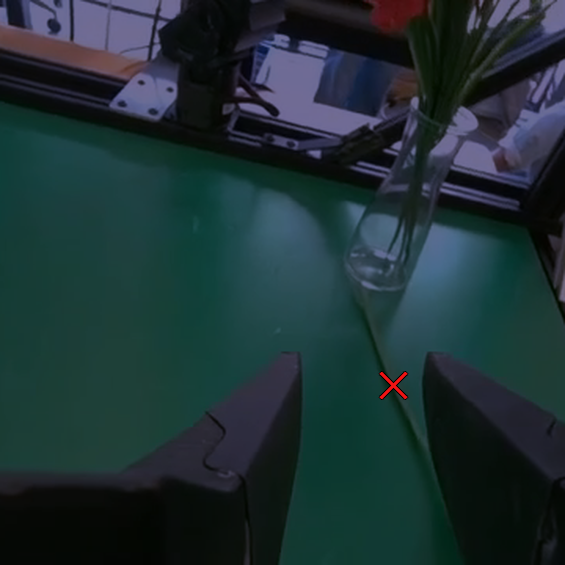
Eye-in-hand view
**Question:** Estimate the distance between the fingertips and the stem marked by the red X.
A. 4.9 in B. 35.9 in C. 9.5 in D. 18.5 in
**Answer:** C

